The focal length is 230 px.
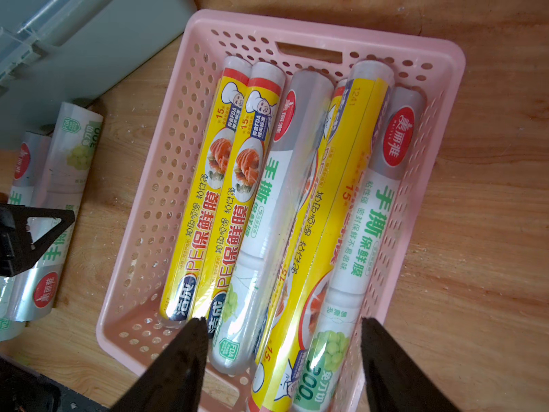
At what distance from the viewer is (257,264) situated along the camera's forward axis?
240mm

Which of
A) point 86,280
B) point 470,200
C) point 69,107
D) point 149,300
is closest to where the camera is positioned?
point 470,200

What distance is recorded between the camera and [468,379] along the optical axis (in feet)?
0.70

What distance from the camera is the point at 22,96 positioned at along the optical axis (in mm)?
347

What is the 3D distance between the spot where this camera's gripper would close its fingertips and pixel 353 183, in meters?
0.13

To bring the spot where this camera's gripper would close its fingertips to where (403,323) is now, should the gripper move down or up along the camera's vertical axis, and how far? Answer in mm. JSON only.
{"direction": "down", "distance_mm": 66}

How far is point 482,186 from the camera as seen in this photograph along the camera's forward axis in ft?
0.71

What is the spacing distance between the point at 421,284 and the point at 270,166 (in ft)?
0.64

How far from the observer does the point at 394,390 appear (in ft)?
0.22

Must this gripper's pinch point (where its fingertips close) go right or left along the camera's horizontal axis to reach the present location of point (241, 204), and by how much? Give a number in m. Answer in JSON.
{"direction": "left", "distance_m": 0.043}

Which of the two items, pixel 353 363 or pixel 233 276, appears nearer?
pixel 353 363

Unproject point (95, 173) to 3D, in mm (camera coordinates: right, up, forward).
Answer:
(-289, 49, 393)

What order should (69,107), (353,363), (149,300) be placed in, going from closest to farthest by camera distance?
(353,363)
(149,300)
(69,107)

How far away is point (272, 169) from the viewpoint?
0.776 feet

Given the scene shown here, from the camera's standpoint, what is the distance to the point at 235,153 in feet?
0.85

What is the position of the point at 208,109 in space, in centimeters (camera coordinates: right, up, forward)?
(-8.1, 11.3, 29.1)

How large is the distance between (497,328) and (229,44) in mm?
384

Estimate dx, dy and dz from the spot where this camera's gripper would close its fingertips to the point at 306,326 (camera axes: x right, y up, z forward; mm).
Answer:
(21, -46, 99)

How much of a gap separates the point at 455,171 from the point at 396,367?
0.23 metres

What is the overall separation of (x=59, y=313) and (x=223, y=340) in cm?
33.3

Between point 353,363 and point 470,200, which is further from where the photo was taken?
point 470,200

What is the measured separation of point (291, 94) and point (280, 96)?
0.03 meters

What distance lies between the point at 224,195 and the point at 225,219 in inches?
1.00

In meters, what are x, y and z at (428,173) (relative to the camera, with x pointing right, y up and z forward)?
(0.114, 0.023, 0.163)

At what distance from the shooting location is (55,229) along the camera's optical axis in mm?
311

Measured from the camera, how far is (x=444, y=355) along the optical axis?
0.727 ft

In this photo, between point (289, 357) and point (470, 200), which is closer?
point (289, 357)
